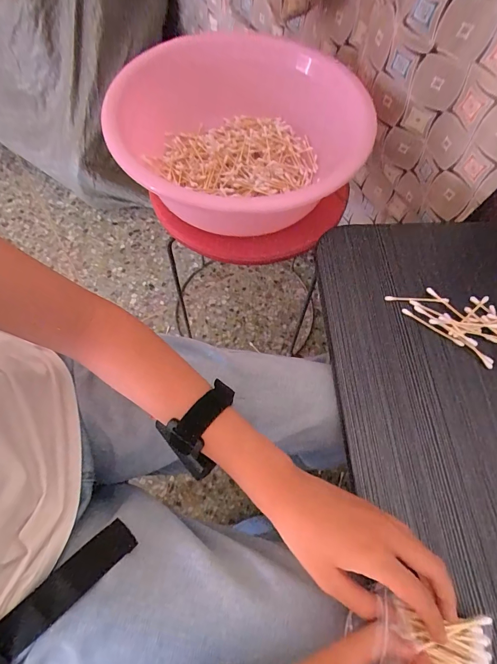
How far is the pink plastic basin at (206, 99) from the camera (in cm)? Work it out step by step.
Opposite edges: (100, 124), (378, 124)
True size ≈ 39.8 cm
Size in pixels = 378 - 100 = 278 px
Focal length ≈ 360 px
Depth = focal length · true size / size in pixels = 360 · 39.8 / 278 = 51.5 cm
